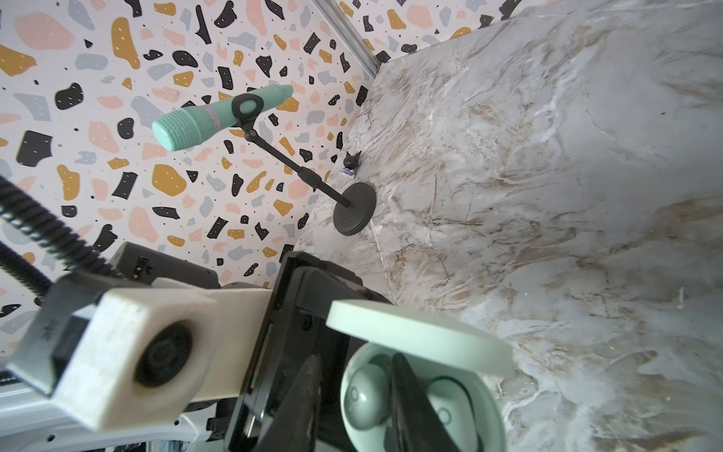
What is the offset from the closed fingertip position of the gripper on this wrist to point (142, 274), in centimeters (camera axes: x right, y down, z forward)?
(-12.8, -2.2, 5.9)

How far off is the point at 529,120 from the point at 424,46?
399mm

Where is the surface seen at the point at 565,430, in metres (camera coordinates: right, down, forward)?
(0.189, 0.174, 0.227)

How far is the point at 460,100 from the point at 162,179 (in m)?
0.621

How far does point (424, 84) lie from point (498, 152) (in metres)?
0.270

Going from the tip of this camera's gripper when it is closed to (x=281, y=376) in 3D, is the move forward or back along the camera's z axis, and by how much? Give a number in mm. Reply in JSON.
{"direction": "forward", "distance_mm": 28}

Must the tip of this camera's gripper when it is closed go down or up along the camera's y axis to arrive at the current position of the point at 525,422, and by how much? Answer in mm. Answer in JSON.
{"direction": "down", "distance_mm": 131}

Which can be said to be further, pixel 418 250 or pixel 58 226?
pixel 418 250

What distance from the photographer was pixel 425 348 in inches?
2.54

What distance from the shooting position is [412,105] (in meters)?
0.562

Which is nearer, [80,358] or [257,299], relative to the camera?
[80,358]

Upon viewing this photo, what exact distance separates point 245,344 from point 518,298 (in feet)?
0.955

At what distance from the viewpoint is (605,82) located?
0.315m

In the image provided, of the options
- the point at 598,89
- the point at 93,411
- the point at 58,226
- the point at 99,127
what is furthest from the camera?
the point at 99,127

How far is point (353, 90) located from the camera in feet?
2.512

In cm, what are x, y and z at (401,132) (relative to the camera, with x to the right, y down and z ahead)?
(9.9, -18.6, 55.0)

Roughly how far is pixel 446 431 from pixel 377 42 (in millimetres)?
820

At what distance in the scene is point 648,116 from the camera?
0.897 ft

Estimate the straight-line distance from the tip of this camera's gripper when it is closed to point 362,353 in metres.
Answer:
0.013

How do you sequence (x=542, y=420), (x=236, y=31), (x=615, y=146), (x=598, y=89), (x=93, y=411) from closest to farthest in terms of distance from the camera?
(x=93, y=411), (x=542, y=420), (x=615, y=146), (x=598, y=89), (x=236, y=31)

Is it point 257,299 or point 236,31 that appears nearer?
point 257,299

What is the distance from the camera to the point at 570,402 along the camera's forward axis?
0.232 meters

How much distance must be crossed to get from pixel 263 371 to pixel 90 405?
0.233ft

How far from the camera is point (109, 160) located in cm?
48.2

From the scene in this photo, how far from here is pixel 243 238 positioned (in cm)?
65.7

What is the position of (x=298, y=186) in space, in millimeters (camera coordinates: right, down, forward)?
(-163, -99, 722)

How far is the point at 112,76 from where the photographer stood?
0.465 m
